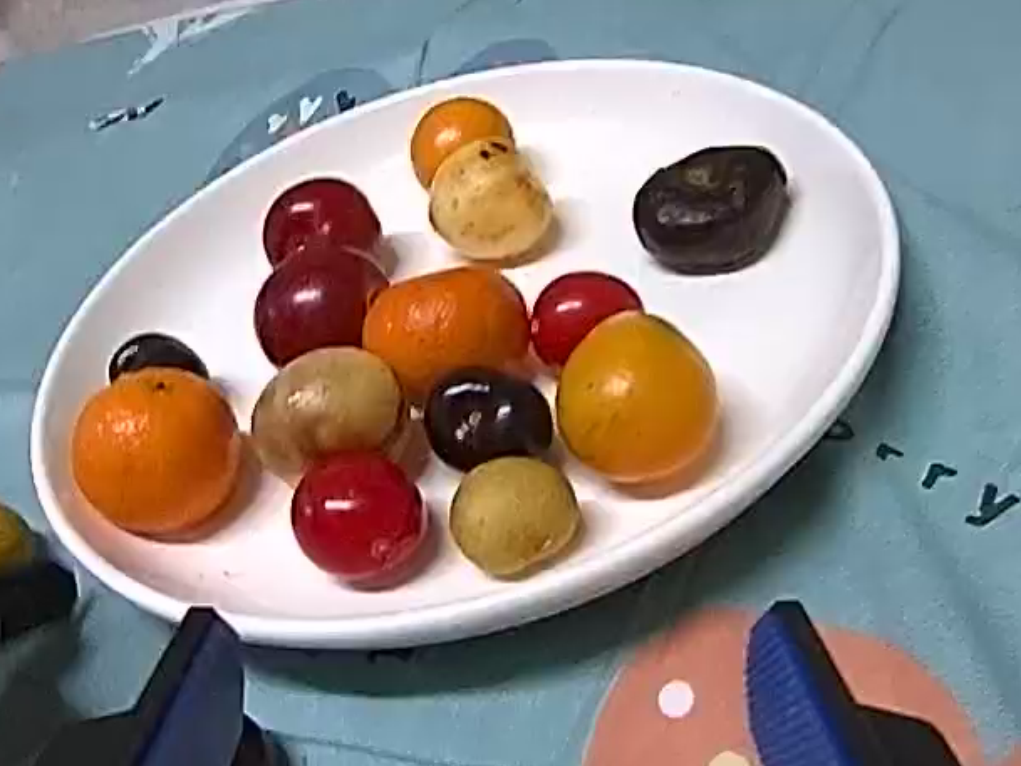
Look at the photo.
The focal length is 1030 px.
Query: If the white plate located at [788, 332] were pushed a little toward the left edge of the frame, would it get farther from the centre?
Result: no
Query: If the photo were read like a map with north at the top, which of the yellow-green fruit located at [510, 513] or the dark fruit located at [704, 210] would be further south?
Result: the yellow-green fruit
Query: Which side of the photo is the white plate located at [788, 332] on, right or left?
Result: right
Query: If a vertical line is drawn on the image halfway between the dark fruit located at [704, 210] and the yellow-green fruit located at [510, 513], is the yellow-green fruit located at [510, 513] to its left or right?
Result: left
